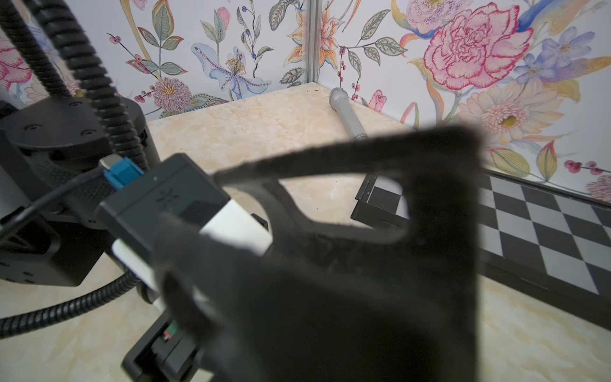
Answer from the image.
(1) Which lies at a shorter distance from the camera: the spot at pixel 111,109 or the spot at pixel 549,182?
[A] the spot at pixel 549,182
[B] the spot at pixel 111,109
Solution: B
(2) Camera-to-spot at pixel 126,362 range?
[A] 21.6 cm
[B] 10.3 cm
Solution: B
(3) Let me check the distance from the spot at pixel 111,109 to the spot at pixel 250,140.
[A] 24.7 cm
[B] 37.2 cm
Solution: B
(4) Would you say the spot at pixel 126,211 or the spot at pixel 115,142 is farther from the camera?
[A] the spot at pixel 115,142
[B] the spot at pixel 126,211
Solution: A
